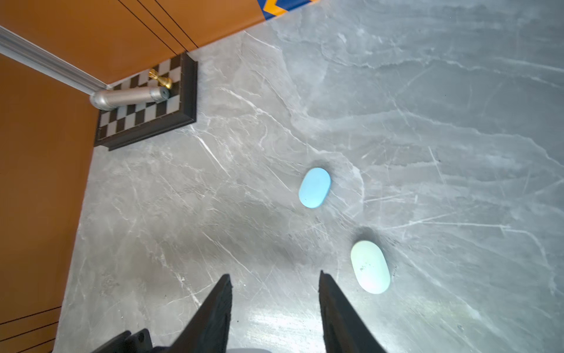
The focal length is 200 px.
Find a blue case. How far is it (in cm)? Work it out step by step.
Position in the image: (314, 189)
Edges: (306, 206), (323, 169)
Size in the image = sqrt((323 - 306)^2 + (206 - 169)^2) = 41 px
True size: about 5.9 cm
Distance from the camera = focal length * true size / size in the image = 200 * 5.9 / 41 = 28.8 cm
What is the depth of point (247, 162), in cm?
38.2
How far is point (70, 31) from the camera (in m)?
0.49
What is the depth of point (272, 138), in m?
0.37
